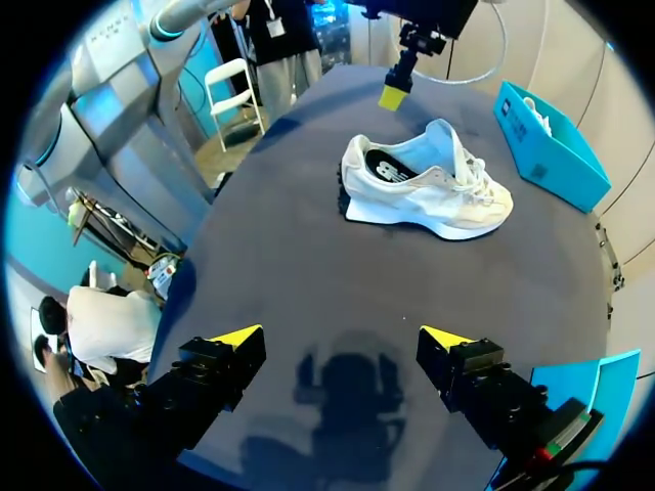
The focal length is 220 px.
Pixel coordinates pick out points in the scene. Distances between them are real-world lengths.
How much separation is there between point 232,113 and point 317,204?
8.521 feet

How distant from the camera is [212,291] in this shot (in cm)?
30.2

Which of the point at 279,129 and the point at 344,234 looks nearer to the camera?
the point at 344,234

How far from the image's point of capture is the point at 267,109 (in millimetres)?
1109

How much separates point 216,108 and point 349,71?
149.9cm

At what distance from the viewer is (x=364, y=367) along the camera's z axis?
0.243m

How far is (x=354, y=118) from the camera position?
465 mm

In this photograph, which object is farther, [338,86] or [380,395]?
[338,86]

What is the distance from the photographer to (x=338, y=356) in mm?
252

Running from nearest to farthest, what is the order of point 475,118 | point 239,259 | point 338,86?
1. point 239,259
2. point 475,118
3. point 338,86

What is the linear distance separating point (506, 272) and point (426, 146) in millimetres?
233

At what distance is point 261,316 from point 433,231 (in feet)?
0.933

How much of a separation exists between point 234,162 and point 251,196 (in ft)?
5.223

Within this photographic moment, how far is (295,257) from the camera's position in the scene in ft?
1.036

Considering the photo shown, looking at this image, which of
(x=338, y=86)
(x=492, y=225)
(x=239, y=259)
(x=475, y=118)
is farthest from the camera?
(x=338, y=86)

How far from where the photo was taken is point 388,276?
0.291 meters

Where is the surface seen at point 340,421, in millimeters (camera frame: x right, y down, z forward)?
(-3, 218, 212)

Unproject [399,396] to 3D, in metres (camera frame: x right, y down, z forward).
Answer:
(0.073, 0.184, 0.221)

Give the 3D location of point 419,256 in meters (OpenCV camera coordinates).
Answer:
(0.112, 0.007, 0.300)

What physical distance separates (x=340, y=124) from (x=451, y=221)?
359 millimetres

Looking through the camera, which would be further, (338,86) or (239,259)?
(338,86)

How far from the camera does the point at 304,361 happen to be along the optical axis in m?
0.252

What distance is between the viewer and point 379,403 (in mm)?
220
